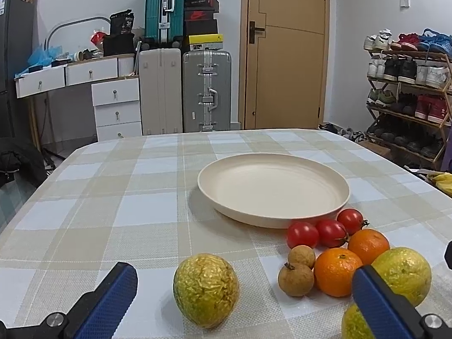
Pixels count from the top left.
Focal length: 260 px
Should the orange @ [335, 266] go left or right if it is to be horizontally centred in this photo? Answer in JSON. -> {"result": "left"}
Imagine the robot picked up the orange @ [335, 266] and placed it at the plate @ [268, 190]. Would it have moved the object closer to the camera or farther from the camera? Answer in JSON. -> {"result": "farther"}
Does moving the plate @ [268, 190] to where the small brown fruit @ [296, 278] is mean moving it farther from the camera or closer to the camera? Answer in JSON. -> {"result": "closer"}
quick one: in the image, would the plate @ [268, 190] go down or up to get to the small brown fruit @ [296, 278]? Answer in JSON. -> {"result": "down"}
